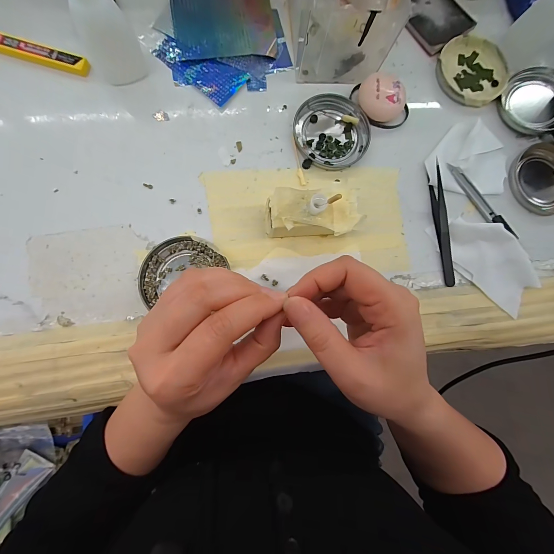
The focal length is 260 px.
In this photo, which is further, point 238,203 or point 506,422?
point 506,422

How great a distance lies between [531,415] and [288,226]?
4.558ft

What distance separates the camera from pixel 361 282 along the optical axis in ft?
0.493

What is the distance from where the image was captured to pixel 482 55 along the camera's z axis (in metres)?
0.303

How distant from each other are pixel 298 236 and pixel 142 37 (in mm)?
259

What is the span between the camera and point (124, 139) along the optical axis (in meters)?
0.259

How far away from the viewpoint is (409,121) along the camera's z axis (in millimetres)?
285

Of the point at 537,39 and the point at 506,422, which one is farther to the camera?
the point at 506,422

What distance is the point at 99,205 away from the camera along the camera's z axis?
24.7cm

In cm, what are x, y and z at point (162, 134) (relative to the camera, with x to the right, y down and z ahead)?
(-11.4, -14.2, 26.1)

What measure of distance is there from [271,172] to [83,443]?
11.93 inches

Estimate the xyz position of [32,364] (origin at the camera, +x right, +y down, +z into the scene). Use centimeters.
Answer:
(-20.4, 7.3, 21.8)

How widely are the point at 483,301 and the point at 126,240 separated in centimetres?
35.5

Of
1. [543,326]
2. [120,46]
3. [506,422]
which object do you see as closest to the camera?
[120,46]

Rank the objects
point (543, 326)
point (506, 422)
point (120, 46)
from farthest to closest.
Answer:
1. point (506, 422)
2. point (543, 326)
3. point (120, 46)

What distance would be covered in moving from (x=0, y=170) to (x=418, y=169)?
15.86 inches

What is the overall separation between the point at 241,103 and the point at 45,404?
332 millimetres

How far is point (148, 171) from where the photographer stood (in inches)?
10.04

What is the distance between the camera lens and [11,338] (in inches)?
8.91

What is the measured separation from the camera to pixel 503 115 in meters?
0.298

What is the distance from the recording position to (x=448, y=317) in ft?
0.865

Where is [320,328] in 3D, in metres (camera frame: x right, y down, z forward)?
(0.024, 0.029, 0.147)

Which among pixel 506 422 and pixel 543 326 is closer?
pixel 543 326
